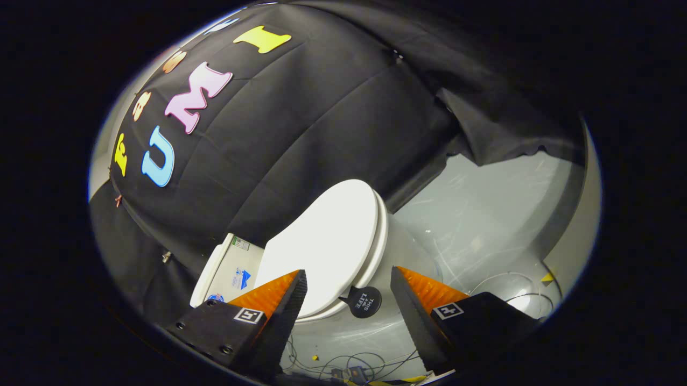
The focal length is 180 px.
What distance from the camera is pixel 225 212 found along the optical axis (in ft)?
2.35

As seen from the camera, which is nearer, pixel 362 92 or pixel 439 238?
pixel 439 238

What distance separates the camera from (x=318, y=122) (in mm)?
648

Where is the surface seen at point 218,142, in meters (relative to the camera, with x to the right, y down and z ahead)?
(-0.535, -0.254, 0.591)

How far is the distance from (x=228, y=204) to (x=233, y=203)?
3.1 centimetres

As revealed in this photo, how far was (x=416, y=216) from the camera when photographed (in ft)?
2.38

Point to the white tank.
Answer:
(227, 268)

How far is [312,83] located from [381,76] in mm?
301

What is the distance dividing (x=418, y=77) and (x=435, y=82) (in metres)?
0.09

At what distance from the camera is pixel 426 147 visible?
30.43 inches

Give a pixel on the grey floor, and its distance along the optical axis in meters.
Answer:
(483,214), 0.463 meters

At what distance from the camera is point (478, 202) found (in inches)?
20.14

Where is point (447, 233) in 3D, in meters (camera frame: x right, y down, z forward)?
(0.374, 0.162, 0.540)

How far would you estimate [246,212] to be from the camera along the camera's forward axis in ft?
2.43

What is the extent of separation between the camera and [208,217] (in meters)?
0.71

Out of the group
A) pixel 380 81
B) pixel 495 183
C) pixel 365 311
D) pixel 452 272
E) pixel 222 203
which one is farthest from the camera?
pixel 222 203

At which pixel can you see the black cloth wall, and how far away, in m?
(300, 123), 0.637 m

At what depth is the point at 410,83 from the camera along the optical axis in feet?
2.02

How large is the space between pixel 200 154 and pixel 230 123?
0.22 meters
